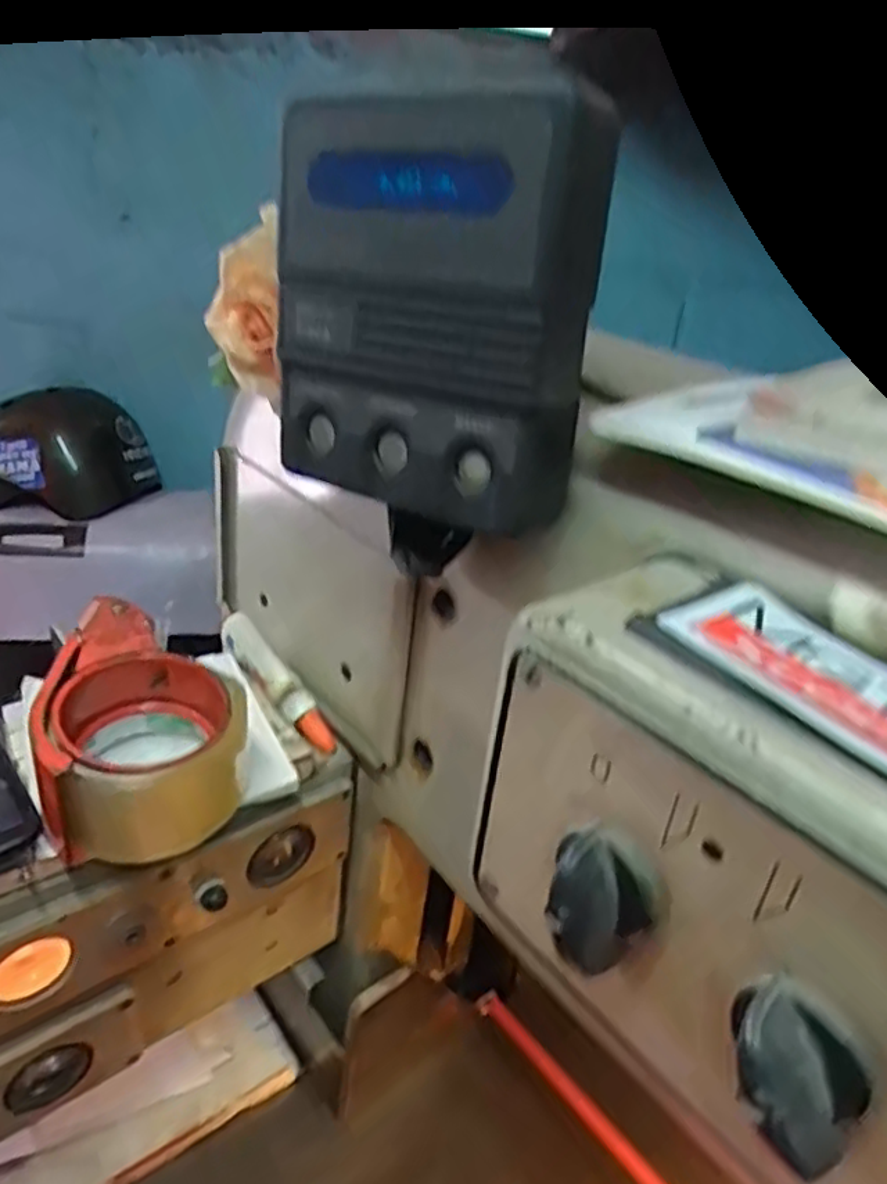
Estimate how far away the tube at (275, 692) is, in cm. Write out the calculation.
Opposite edges: (226, 619), (333, 754)
Physical size ≈ 10.6 cm
Size in the image = √((333 - 226)² + (754 - 619)²) = 172 px
Focal length ≈ 800 px
Depth = focal length · physical size / size in the image = 800 · 10.6 / 172 = 49.3 cm
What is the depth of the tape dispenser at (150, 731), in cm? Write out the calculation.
Opposite edges: (127, 601), (127, 866)
Physical size ≈ 13.5 cm
Size in the image = 866 - 601 = 265 px
Depth = focal length · physical size / size in the image = 800 · 13.5 / 265 = 40.8 cm
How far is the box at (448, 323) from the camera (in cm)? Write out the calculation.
Opposite edges: (435, 86), (435, 575)
Physical size ≈ 18.4 cm
Size in the image = 575 - 86 = 489 px
Depth = focal length · physical size / size in the image = 800 · 18.4 / 489 = 30.1 cm
